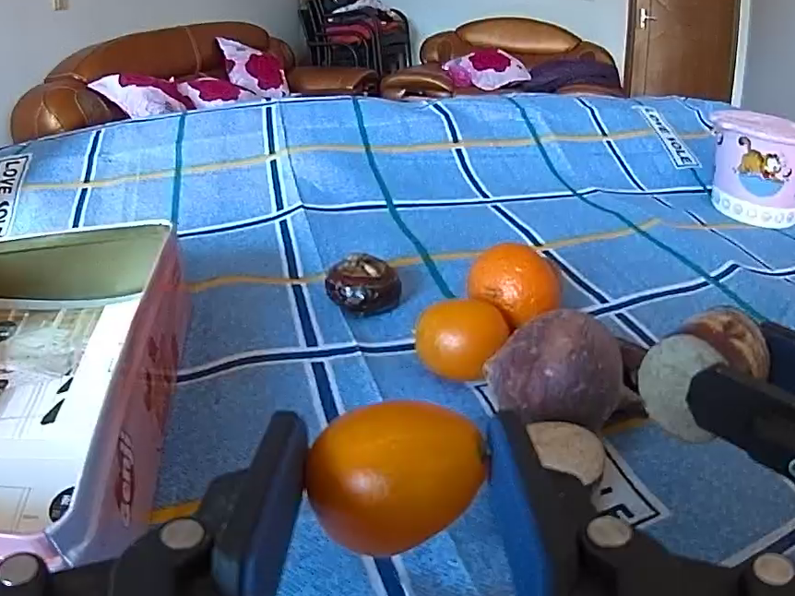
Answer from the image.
For someone facing the lens head-on, which arm, right or left, could reach the pink tin at (762, 153) without crossing their body? Return JSON.

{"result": "left"}

To grab the pink tin at (762, 153), should the gripper move toward the left or right side of the image? Return JSON.

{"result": "right"}

